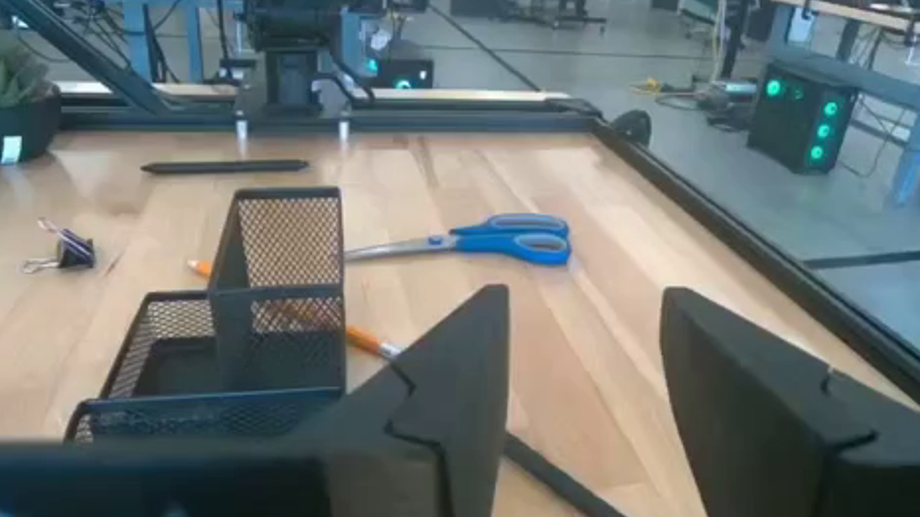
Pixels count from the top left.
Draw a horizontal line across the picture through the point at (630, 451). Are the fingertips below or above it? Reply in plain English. The fingertips appear above the point at (630, 451) in the picture.
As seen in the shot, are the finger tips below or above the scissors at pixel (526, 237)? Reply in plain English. The finger tips appear below the scissors at pixel (526, 237) in the shot.
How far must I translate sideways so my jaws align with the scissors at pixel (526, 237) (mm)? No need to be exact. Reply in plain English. Lining my fingers up with the scissors at pixel (526, 237) takes a sideways move of 7 millimeters left.
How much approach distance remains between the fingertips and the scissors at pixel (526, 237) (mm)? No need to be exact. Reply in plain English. The remaining forward travel before the fingers are even with the scissors at pixel (526, 237) is 386 millimeters.
